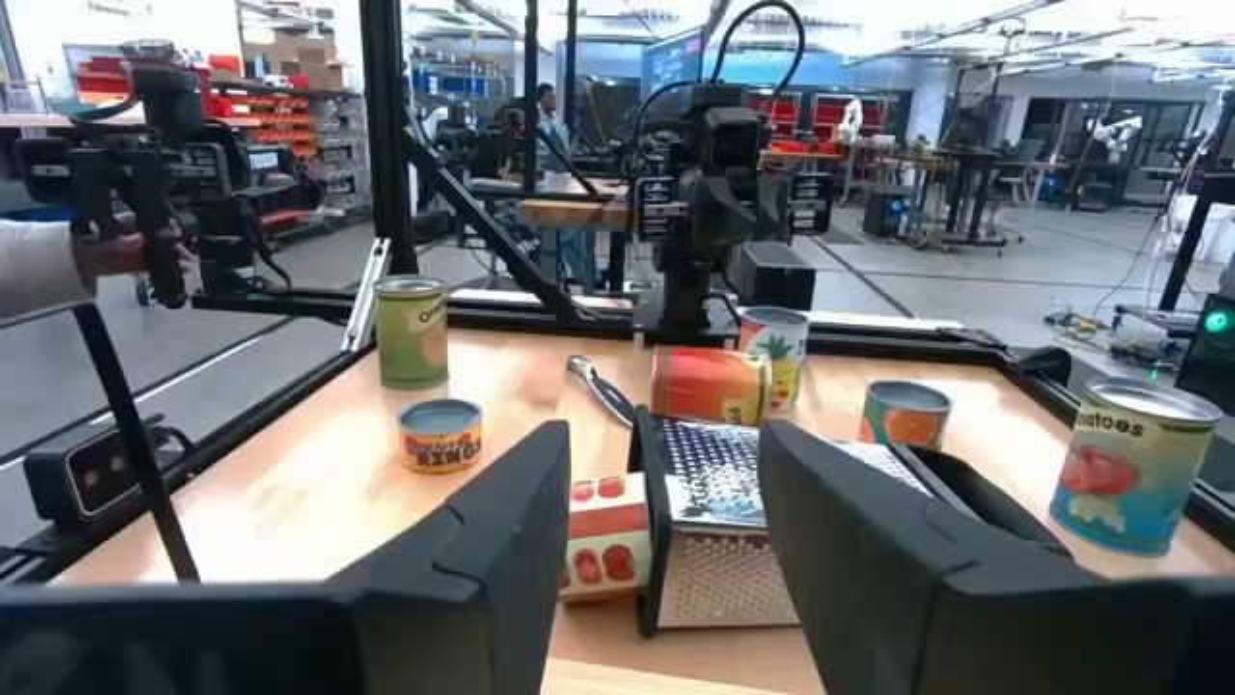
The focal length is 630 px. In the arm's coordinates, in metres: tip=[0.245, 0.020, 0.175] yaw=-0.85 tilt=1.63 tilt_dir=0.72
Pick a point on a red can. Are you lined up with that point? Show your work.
Red can: at (709, 383)
Spot straight below the gripper: below the picture
Offset right in the picture ~ 0.073 m
Offset up in the picture ~ 0.395 m
Picture right, in the arm's axes = (cos(yaw), sin(yaw)) = (cos(-0.85), sin(-0.85)) = (0.660, -0.751)
Picture up, in the arm's axes = (-sin(yaw), cos(yaw)) = (0.751, 0.660)
Move = offset right * picture right + offset up * picture up = 0.073 * (0.660, -0.751) + 0.395 * (0.751, 0.660) = (0.345, 0.206) m
Goal = tip + move = (0.245, 0.020) + (0.345, 0.206) = (0.590, 0.226) m
Distance to move = sqrt(0.345**2 + 0.206**2) = 0.402 m
Lined up (within 0.02 m)? 0.402 >= 0.02, so no
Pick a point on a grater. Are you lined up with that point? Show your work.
Grater: at (714, 582)
Spot straight below the gripper: below the picture
Offset right in the picture ~ 0.045 m
Offset up in the picture ~ 0.163 m
Picture right, in the arm's axes = (cos(yaw), sin(yaw)) = (cos(-0.85), sin(-0.85)) = (0.660, -0.751)
Picture up, in the arm's axes = (-sin(yaw), cos(yaw)) = (0.751, 0.660)
Move = offset right * picture right + offset up * picture up = 0.045 * (0.660, -0.751) + 0.163 * (0.751, 0.660) = (0.152, 0.074) m
Goal = tip + move = (0.245, 0.020) + (0.152, 0.074) = (0.397, 0.094) m
Distance to move = sqrt(0.152**2 + 0.074**2) = 0.169 m
Lined up (within 0.02 m)? 0.169 >= 0.02, so no
